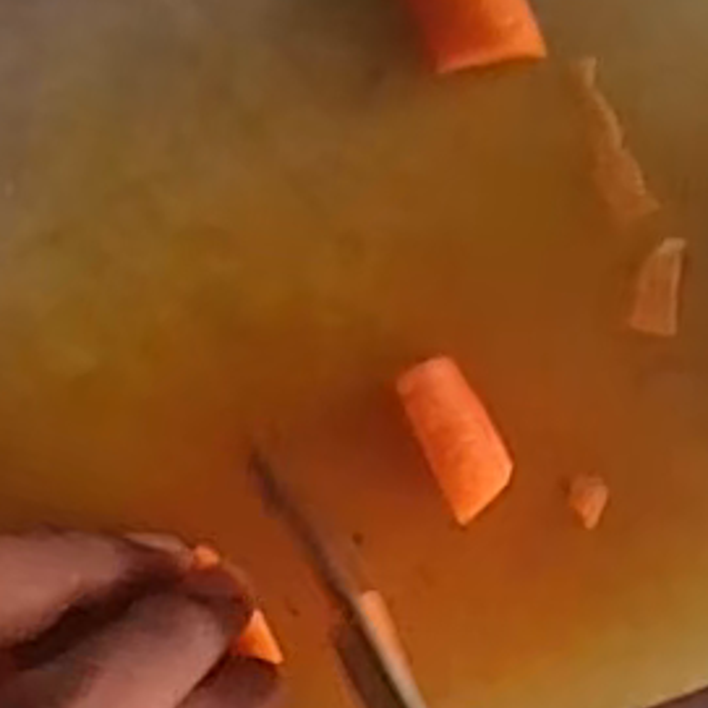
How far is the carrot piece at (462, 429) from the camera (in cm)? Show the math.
Edge pixels: (413, 364), (487, 509)
Real size: about 2.5 cm
Size in pixels = sqrt((487 - 413)^2 + (509 - 364)^2) = 163 px
Focal length: about 1500 px
Depth = focal length * real size / size in pixels = 1500 * 2.5 / 163 = 23.0 cm
